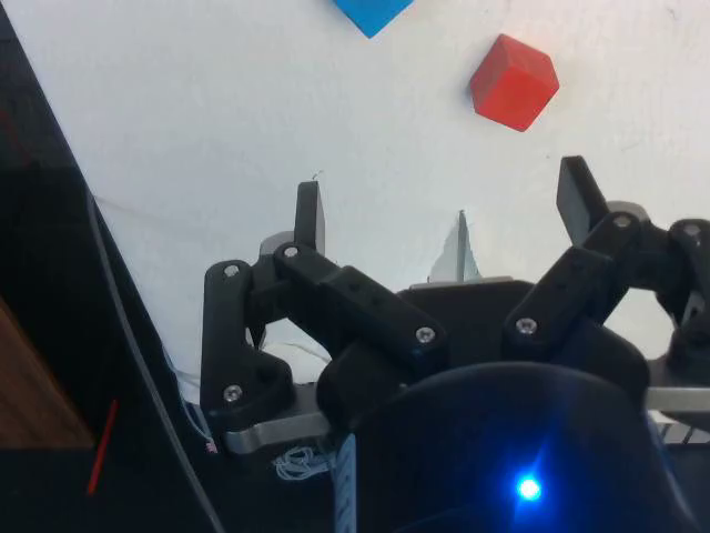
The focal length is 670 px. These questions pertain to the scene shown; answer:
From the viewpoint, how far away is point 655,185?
673mm

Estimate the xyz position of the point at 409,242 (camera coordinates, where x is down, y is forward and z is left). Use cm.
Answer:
(-3.9, 73.9, -5.8)

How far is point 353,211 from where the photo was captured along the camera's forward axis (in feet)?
2.32

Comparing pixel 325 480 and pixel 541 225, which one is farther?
pixel 325 480

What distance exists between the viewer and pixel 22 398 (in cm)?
105.9

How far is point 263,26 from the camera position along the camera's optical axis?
1.841 feet

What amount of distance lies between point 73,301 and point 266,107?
949 millimetres

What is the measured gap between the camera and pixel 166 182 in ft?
2.25

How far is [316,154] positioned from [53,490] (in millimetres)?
789

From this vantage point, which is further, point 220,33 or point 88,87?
point 88,87

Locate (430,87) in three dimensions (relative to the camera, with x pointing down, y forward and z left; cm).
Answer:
(-16.9, 59.7, -6.5)

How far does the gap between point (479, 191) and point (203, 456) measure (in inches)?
27.67

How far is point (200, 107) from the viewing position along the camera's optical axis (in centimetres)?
62.0

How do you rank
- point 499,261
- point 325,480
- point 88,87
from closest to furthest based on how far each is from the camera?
1. point 88,87
2. point 499,261
3. point 325,480

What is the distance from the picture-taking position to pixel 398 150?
649mm

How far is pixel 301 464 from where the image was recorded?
3.470 ft

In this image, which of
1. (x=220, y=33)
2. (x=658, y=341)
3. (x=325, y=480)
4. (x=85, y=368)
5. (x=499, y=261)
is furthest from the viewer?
(x=85, y=368)

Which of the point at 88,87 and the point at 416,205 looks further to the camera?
the point at 416,205

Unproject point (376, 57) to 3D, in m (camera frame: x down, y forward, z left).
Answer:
(-0.189, 0.578, -0.017)

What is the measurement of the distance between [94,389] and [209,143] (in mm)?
757

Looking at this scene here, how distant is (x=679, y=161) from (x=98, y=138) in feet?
1.82

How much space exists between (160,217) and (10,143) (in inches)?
46.18

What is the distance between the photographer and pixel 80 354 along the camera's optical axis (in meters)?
1.30
